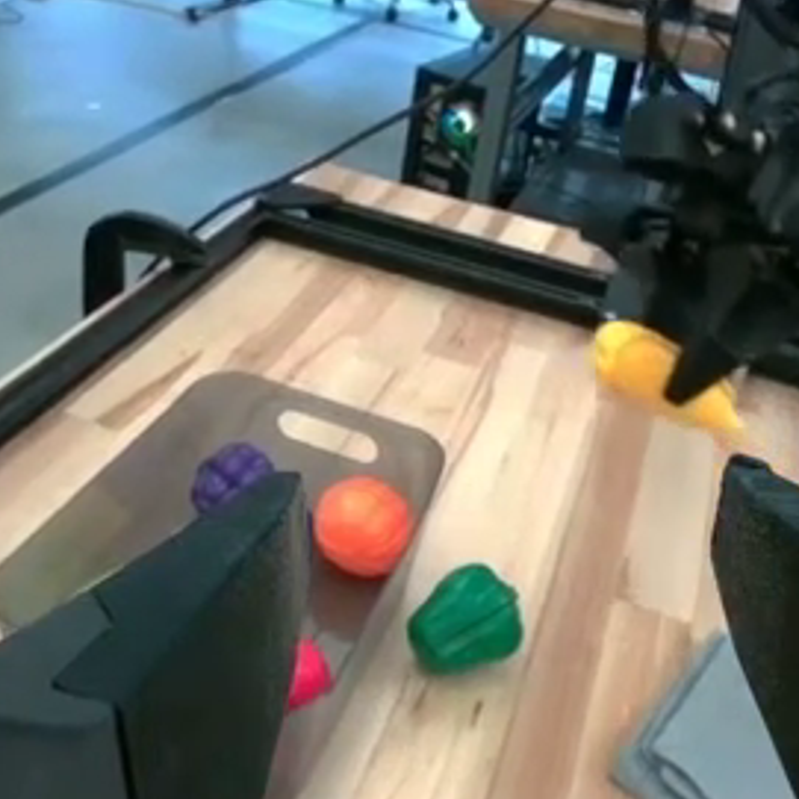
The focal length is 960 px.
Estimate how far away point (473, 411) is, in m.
0.67
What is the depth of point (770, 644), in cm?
9.1
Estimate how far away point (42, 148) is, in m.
3.09
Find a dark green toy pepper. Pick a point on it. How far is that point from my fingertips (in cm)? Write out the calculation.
Where the fingertips would meet: pixel (505, 509), depth ≈ 11.0 cm
Dark green toy pepper: pixel (461, 626), depth ≈ 44.8 cm
Ahead = object depth - fingertip depth = 44.8 - 11.0 = 33.8 cm
Right of the fingertips ≈ 1.1 cm
Down from the fingertips ≈ 11.4 cm
Distance = √(ahead² + right² + down²) = √(33.8² + 1.1² + 11.4²) = 35.7 cm
